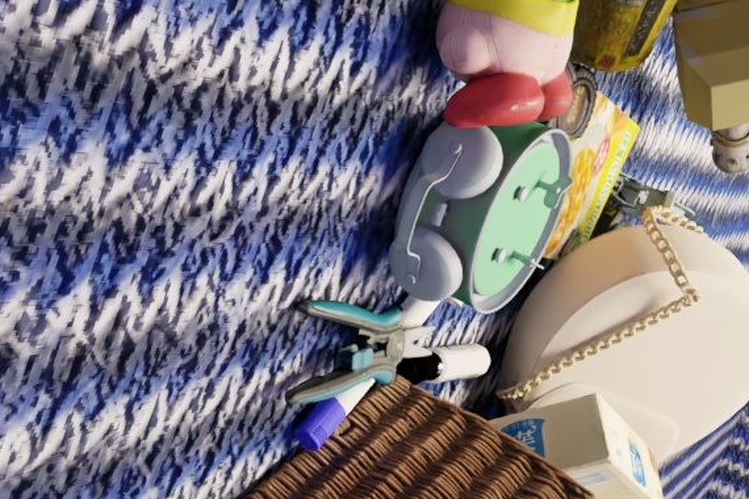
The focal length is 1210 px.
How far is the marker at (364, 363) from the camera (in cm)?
74.9
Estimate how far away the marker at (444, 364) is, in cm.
85.7
